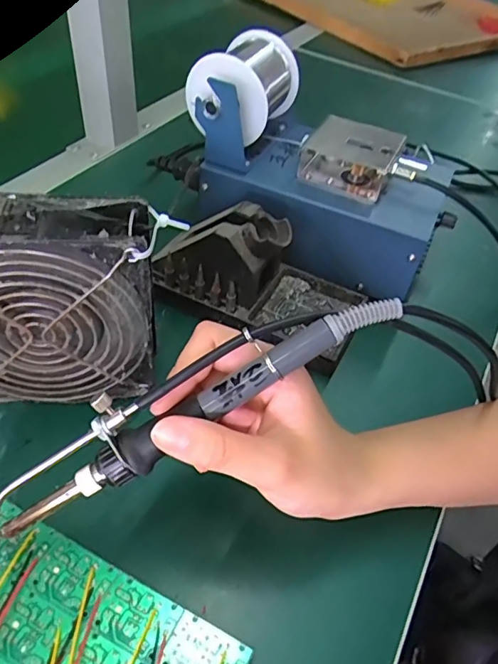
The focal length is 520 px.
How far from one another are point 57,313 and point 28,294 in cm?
1.8

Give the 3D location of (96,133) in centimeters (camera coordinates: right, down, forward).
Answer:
(-15.5, -20.2, 52.9)

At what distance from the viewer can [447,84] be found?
0.996 m

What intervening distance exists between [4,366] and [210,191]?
0.673ft

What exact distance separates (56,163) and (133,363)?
31.9cm

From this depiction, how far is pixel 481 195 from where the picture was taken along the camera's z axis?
1.787 ft

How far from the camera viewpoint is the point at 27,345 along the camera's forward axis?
10.99 inches

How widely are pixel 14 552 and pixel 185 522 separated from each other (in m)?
0.104

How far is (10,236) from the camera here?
238 mm

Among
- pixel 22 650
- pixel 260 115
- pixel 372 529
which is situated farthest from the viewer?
pixel 260 115

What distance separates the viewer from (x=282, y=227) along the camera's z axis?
354mm

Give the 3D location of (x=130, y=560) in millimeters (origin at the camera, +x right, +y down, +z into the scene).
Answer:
(-70, 136, 309)

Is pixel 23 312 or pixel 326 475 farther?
pixel 23 312

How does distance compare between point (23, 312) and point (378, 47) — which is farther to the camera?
point (378, 47)

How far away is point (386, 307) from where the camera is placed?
22.0cm

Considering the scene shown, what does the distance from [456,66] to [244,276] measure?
83.8 centimetres

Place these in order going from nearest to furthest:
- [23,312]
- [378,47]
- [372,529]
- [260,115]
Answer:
[23,312] < [372,529] < [260,115] < [378,47]

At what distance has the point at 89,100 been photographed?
0.513 m

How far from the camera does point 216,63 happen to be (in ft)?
1.185

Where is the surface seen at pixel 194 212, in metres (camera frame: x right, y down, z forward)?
(-0.045, -0.098, 0.429)

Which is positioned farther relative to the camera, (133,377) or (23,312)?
(133,377)

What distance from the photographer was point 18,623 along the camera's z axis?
0.743ft

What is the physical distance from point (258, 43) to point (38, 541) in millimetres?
399
